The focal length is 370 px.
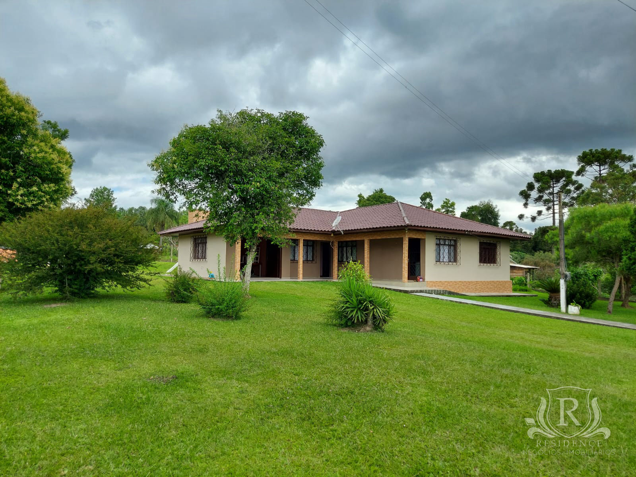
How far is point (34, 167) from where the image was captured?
1958cm

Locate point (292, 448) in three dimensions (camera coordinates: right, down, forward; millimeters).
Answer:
(-224, 1863, 3268)

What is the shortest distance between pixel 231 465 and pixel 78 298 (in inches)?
401

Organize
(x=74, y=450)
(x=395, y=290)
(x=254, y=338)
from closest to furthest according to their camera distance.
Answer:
1. (x=74, y=450)
2. (x=254, y=338)
3. (x=395, y=290)

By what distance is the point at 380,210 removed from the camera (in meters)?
22.6

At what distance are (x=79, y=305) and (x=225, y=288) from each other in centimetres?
423

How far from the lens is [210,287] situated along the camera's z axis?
10.5 meters

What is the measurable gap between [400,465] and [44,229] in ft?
35.5

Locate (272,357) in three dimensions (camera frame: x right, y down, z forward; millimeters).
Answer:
(-714, 1873, 5777)

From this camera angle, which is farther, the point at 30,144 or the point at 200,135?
the point at 30,144

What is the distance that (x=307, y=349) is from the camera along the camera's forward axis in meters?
6.29

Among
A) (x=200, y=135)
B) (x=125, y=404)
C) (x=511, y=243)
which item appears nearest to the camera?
(x=125, y=404)

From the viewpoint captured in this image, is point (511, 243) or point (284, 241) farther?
point (511, 243)

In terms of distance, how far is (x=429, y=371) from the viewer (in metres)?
5.29

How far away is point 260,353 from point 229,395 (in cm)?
168

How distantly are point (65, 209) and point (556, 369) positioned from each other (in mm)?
12406

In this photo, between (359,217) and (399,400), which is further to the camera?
(359,217)

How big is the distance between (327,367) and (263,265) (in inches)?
724

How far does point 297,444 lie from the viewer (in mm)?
3338

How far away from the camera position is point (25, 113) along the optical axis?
19.4 meters

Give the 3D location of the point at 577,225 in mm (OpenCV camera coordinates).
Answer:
(13142, -634, 18672)

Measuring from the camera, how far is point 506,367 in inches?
223

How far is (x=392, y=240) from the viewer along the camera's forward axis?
20.4 meters
